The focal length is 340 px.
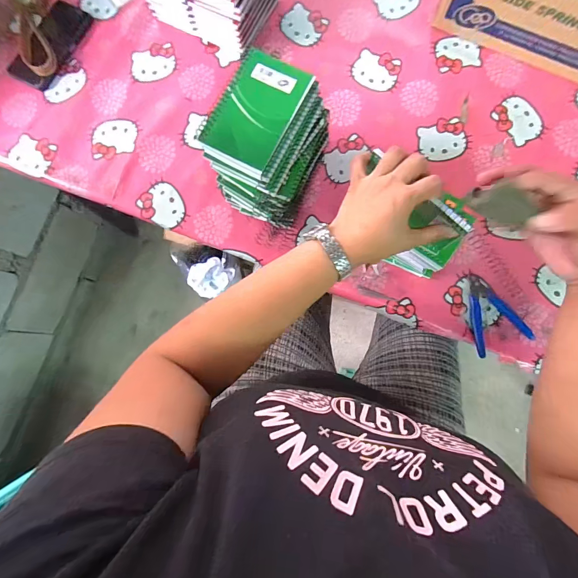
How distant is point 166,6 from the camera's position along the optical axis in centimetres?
58.6

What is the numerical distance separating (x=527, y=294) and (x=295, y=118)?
0.425 m

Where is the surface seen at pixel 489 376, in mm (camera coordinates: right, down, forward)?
(669, 293, 1125)

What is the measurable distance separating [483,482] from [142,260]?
1.338 metres

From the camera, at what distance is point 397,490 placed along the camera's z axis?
226mm

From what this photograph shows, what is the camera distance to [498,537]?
20.4 centimetres

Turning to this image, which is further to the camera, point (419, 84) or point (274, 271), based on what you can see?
point (419, 84)

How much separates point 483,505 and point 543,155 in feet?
1.846

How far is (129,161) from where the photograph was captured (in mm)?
578

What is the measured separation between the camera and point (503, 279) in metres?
0.518

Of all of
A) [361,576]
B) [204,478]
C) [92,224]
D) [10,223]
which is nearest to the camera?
[361,576]

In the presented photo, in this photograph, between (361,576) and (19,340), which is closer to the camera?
(361,576)

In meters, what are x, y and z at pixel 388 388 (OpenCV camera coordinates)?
(0.152, 0.152, 0.516)

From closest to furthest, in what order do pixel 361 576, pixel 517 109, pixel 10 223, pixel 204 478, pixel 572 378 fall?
pixel 361 576
pixel 204 478
pixel 572 378
pixel 517 109
pixel 10 223

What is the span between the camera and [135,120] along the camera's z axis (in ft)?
1.940

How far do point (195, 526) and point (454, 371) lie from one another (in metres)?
0.463

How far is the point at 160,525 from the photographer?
0.167 m

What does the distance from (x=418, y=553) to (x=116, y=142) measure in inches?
26.36

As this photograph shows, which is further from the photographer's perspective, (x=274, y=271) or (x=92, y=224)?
(x=92, y=224)

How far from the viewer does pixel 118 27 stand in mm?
617

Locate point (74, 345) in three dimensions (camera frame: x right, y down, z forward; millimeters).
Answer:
(-755, 199, 1210)

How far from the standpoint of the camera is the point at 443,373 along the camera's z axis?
0.516m

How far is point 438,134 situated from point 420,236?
1.009ft
